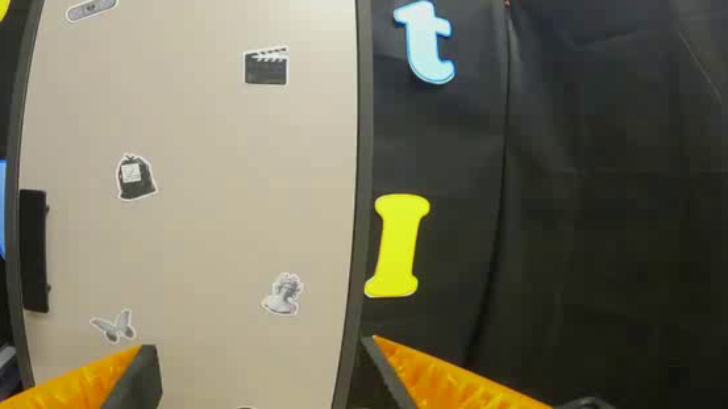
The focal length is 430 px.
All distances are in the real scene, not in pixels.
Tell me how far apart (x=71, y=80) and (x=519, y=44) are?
44.89 inches

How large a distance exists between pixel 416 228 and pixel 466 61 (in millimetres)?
526

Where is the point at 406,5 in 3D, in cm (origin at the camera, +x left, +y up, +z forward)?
(-14.1, 58.6, 101.8)

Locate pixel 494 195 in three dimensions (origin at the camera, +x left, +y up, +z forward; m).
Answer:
(-0.367, 0.020, 1.149)

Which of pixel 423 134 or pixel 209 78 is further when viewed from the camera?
pixel 423 134

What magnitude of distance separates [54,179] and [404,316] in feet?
3.134

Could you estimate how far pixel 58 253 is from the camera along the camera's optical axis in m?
0.312

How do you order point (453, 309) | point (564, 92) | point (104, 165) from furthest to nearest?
point (453, 309) > point (564, 92) > point (104, 165)

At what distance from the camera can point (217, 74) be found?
0.349 meters

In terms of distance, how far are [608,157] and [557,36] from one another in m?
0.384

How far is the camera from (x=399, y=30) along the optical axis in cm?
101.3

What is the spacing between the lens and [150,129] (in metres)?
0.334

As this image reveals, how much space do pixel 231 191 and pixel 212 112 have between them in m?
0.083

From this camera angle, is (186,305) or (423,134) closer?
(186,305)

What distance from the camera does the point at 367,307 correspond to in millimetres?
1062

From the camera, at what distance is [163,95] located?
1.101ft

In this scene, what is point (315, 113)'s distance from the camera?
1.229 ft

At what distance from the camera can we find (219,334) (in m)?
0.361

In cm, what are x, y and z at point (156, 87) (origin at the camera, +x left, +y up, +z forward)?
(18.4, 11.9, 33.3)

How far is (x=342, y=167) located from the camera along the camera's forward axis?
38.3 cm

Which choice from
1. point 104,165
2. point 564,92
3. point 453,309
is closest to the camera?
point 104,165

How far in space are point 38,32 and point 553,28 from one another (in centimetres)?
111.3

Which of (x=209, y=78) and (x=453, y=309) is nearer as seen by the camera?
(x=209, y=78)
